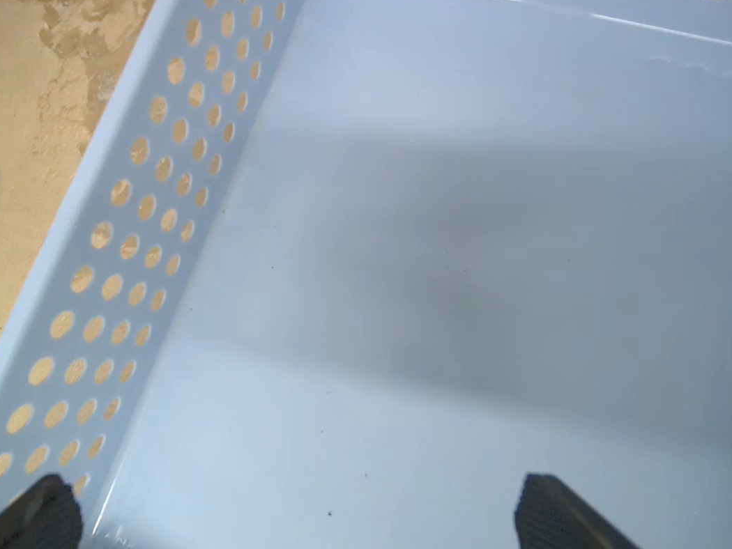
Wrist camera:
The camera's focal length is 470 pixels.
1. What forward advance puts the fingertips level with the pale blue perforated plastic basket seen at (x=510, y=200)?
approx. 0.118 m
